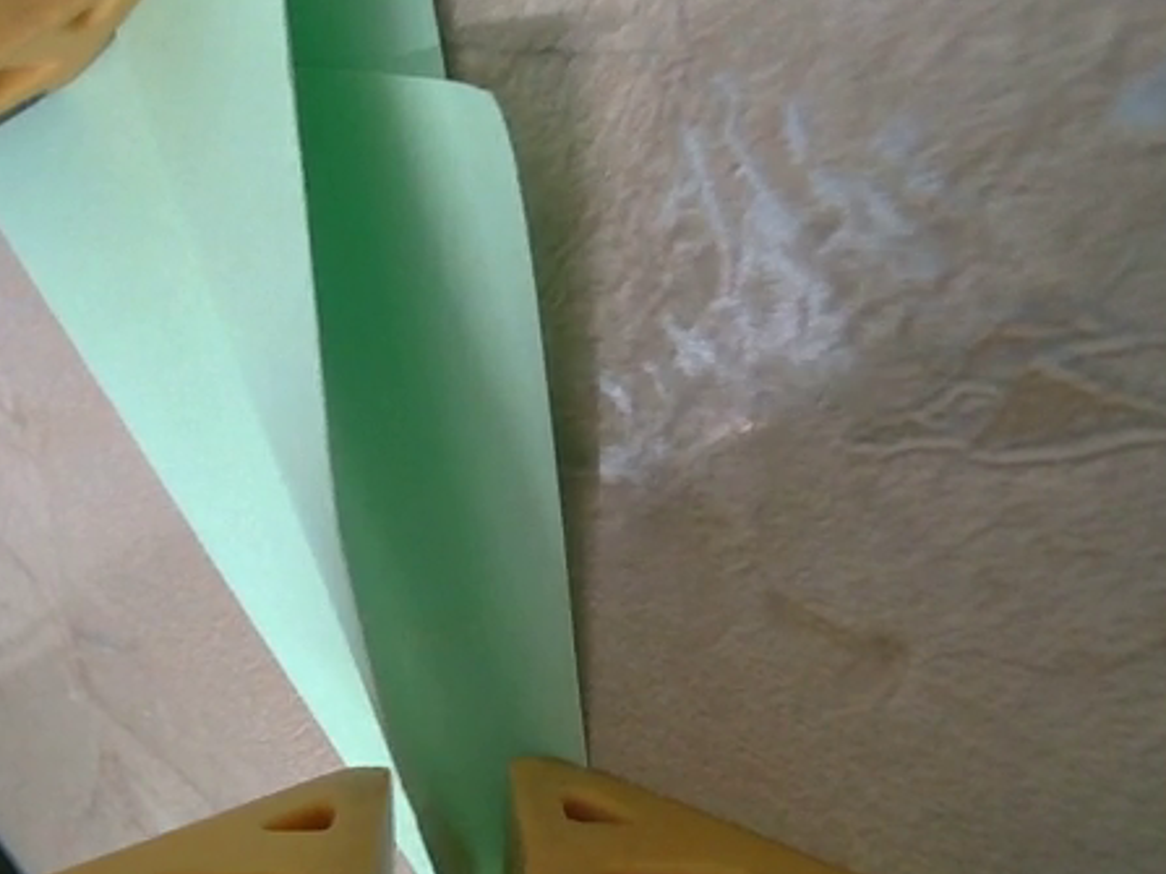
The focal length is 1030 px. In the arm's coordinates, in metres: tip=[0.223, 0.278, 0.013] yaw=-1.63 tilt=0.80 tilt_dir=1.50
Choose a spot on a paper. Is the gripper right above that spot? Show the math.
Paper: at (316, 358)
Going straight down, the gripper lands at: (455, 807)
Gap right in the image ~ -0.017 m
Gap up in the image ~ 0.040 m
Image right, in the arm's axes = (cos(yaw), sin(yaw)) = (cos(-1.63), sin(-1.63)) = (-0.059, -0.998)
Image up, in the arm's axes = (-sin(yaw), cos(yaw)) = (0.998, -0.059)
Move = gap right * image right + gap up * image up = -0.017 * (-0.059, -0.998) + 0.040 * (0.998, -0.059) = (0.041, 0.015) m
New position = tip + move = (0.223, 0.278) + (0.041, 0.015) = (0.264, 0.293) m
Length of the move = sqrt(0.041**2 + 0.015**2) = 0.044 m
Lined up (within 0.02 m)? 0.044 >= 0.02, so no
